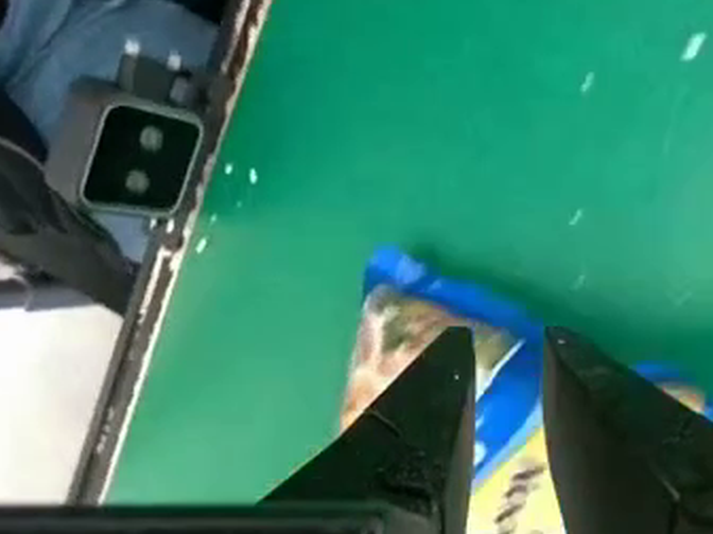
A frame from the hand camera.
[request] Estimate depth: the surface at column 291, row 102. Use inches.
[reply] 10.6 inches
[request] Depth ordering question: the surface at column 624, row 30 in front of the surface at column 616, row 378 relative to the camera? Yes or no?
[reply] No
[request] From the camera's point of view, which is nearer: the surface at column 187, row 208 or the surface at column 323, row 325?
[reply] The surface at column 323, row 325
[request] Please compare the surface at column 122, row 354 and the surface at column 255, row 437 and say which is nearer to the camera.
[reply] The surface at column 255, row 437
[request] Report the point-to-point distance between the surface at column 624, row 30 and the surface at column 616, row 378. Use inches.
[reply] 5.9 inches
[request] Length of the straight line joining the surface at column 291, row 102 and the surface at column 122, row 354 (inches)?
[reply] 5.4 inches
